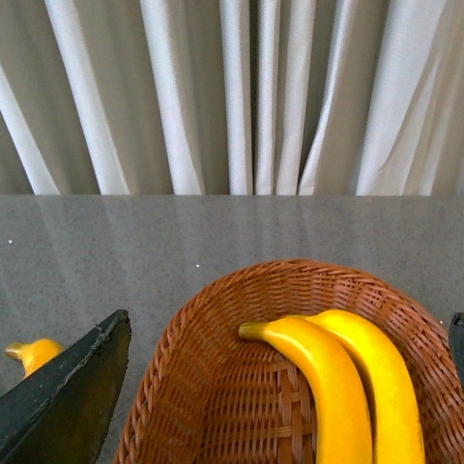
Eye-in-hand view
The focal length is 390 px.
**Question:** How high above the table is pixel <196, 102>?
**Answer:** ~151 mm.

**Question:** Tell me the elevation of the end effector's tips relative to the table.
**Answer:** ~233 mm.

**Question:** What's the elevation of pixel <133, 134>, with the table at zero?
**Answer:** ~97 mm.

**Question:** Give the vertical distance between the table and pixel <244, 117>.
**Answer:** ~136 mm.

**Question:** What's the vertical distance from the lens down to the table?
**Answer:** ~307 mm.

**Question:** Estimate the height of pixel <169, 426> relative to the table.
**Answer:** ~39 mm.

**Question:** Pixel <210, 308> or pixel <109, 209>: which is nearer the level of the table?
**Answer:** Pixel <109, 209>.

